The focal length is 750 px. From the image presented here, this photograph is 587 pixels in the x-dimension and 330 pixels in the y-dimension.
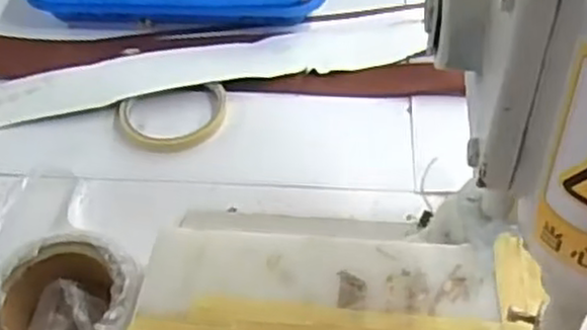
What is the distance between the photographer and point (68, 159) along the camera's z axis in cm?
57.8

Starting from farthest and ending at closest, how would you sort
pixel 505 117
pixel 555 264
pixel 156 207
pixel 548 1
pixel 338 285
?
1. pixel 156 207
2. pixel 338 285
3. pixel 555 264
4. pixel 505 117
5. pixel 548 1

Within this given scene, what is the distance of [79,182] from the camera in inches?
22.23

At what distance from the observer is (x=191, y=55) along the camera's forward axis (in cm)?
65.8

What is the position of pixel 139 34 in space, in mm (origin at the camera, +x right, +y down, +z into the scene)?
(-143, -121, 691)

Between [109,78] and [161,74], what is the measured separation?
0.143 ft

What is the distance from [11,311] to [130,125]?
0.632 feet

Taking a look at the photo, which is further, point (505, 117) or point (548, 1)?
point (505, 117)

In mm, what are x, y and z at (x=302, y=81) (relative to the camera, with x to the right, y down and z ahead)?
(7, -70, 633)

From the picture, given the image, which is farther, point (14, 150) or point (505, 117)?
point (14, 150)

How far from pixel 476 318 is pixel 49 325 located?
0.856ft

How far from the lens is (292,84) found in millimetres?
633

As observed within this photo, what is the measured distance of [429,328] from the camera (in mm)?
415

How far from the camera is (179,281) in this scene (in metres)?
0.445

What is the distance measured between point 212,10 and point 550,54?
1.591 feet

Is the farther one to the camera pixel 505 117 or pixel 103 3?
pixel 103 3

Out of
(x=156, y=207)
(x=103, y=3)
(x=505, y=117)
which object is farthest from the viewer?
(x=103, y=3)

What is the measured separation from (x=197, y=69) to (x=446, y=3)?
41.1 cm

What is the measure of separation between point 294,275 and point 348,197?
0.440ft

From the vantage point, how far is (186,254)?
459 millimetres

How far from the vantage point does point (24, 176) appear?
0.562 metres

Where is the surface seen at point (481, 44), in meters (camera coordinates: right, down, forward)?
(0.063, -0.041, 0.253)

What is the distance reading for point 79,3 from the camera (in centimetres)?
70.0
